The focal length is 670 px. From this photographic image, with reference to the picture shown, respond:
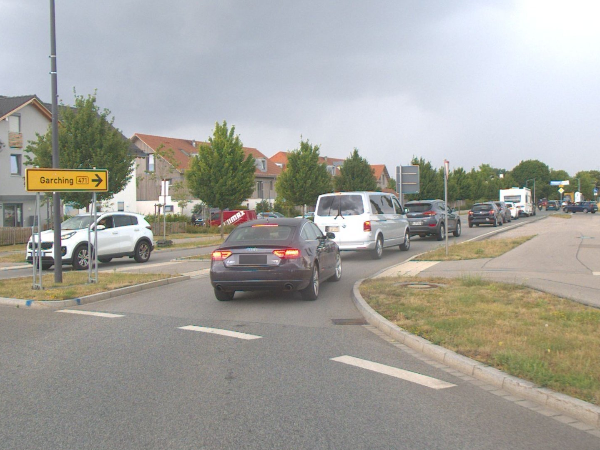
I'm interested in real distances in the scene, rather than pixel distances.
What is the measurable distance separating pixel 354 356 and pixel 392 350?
0.52 meters

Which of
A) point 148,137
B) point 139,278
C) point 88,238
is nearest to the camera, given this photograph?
point 139,278

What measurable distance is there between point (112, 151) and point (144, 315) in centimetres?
2166

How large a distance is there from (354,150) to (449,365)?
57567 mm

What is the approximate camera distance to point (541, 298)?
33.4 ft

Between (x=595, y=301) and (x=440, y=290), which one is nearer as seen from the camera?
(x=595, y=301)

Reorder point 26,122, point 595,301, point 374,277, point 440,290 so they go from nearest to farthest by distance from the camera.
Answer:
point 595,301
point 440,290
point 374,277
point 26,122

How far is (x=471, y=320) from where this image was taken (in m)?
8.49

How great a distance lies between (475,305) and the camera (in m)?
10.1

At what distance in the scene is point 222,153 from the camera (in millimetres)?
40835

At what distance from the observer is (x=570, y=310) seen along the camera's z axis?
366 inches

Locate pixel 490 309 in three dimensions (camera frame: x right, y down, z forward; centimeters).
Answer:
(277, 116, 979)

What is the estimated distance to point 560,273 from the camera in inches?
564

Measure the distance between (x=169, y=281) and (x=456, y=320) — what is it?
8.42m

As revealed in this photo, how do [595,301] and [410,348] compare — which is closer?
[410,348]

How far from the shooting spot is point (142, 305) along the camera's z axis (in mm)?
11701

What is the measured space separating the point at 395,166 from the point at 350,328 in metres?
65.4

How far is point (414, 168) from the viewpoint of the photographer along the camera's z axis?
238ft

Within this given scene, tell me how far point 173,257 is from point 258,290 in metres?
13.3

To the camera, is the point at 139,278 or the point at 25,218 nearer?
the point at 139,278

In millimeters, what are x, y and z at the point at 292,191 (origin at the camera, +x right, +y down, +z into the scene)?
(-572, -2506, 52060)

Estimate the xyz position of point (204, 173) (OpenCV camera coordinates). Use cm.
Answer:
(-569, -295, 4033)

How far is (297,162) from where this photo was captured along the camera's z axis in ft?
171
